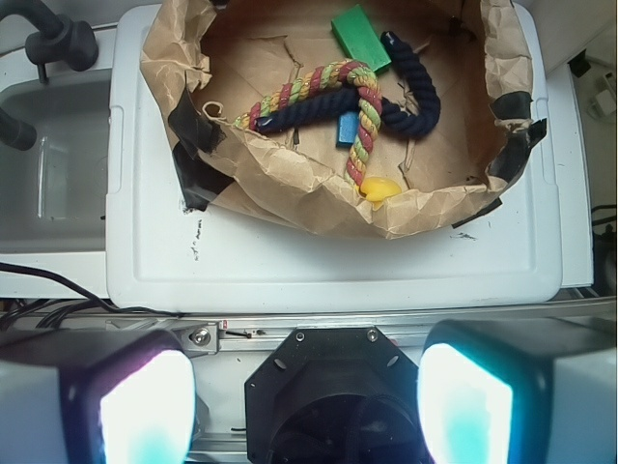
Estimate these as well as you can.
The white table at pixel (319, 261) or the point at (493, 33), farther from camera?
The white table at pixel (319, 261)
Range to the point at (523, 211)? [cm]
~28.1 cm
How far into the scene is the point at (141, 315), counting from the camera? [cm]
~28.4 cm
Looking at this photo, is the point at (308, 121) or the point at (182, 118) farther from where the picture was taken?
The point at (308, 121)
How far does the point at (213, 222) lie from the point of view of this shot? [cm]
~27.8 cm
